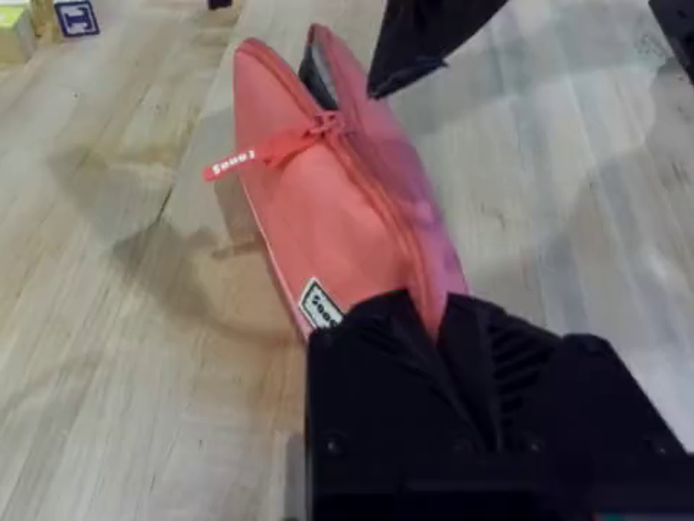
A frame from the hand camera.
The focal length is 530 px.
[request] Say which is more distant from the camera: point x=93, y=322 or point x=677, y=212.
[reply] Point x=677, y=212
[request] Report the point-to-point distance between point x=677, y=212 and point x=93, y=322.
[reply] 36.3 cm
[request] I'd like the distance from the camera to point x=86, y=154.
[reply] 34.1 cm
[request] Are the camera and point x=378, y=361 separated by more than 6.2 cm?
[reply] Yes
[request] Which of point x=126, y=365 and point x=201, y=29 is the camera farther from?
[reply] Point x=201, y=29
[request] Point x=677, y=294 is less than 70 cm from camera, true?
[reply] Yes
